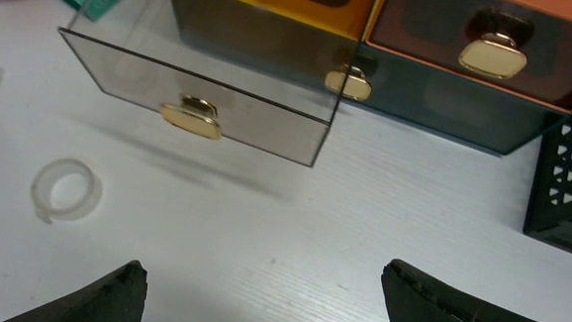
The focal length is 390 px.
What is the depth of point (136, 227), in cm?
33.0
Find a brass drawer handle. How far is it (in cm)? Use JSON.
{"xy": [194, 115], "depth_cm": 22.3}
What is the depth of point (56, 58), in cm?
37.2
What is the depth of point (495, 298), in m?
0.325
